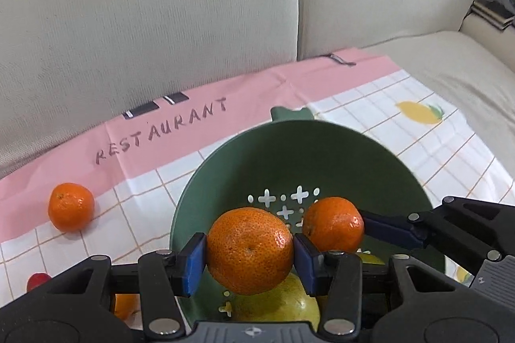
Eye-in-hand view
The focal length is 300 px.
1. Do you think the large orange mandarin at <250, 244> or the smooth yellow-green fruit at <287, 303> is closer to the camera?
The large orange mandarin.
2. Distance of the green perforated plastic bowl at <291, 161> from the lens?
Approx. 25.3 cm.
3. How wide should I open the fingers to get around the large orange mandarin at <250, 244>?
Approx. 4.0 cm.
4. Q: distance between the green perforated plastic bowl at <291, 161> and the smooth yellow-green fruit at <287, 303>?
Approx. 12.1 cm.
